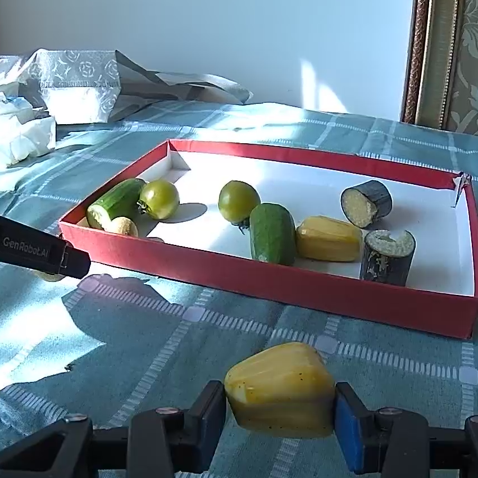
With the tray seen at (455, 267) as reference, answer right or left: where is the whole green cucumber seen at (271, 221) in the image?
left
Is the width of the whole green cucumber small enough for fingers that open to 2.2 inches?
yes
